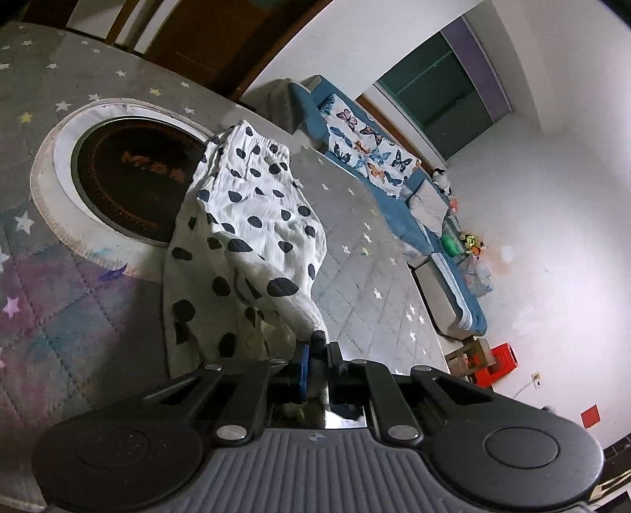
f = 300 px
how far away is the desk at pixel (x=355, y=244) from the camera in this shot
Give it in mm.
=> ~559 millimetres.
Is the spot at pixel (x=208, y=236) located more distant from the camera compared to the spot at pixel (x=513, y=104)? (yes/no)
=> No.
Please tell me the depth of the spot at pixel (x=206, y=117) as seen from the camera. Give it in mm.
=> ~431 millimetres.
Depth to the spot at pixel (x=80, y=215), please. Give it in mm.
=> ~196 millimetres.
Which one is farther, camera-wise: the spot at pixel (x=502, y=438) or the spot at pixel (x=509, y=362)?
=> The spot at pixel (x=509, y=362).
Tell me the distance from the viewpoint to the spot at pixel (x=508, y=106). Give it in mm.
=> ~2840 millimetres.
